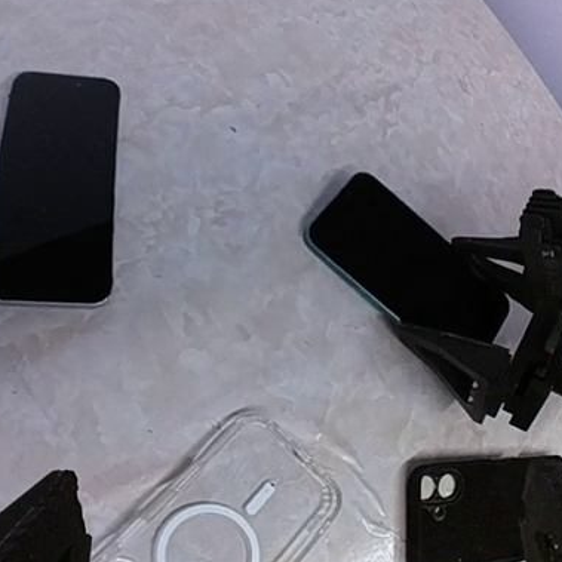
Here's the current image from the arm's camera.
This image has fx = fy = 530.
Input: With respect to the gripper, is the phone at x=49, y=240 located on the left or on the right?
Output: Left
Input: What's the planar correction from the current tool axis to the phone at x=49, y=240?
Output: Left: 5.1in, then down: 1.0in
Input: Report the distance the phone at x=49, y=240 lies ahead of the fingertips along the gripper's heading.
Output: 6.6in
